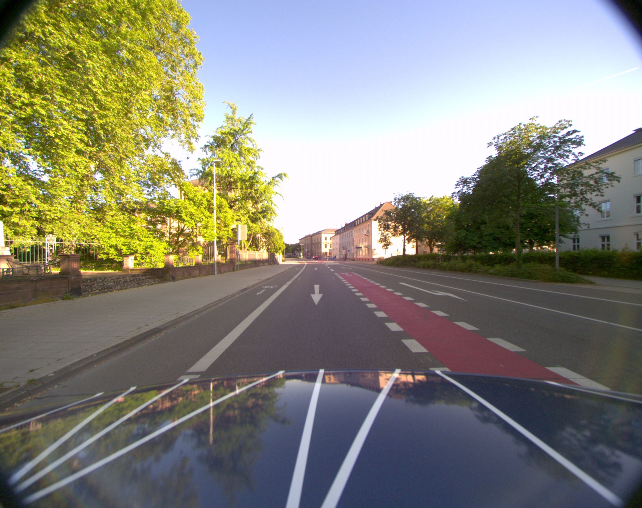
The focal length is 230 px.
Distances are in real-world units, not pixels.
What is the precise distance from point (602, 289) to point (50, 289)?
21.9m

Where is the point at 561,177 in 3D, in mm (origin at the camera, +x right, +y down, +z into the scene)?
(14688, -4850, 13833)

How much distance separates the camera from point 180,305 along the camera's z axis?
7.43 metres

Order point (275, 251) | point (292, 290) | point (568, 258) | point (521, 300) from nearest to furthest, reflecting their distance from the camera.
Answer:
1. point (521, 300)
2. point (292, 290)
3. point (568, 258)
4. point (275, 251)

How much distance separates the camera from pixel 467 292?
9688 millimetres

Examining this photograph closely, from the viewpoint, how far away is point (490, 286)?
11629mm

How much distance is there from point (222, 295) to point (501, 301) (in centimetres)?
1040

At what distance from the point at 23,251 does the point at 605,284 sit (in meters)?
39.3

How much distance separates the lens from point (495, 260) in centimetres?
2300

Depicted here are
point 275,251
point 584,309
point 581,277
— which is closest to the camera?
point 584,309

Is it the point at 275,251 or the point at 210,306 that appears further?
the point at 275,251

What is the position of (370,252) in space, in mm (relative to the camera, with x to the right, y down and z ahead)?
(13346, -1126, 62466)

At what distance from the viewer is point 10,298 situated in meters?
6.00

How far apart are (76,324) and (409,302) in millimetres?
9161

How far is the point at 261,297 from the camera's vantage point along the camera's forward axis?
9226mm

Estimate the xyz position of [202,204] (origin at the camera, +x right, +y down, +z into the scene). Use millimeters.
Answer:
(-8764, -3841, 16549)

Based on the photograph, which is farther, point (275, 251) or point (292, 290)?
point (275, 251)

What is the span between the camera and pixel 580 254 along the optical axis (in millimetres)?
15898

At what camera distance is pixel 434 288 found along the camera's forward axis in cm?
1077

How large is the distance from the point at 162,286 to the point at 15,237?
41.7ft

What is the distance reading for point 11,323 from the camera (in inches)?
209

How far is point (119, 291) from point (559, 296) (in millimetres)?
17553

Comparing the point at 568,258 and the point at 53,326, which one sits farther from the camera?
the point at 568,258
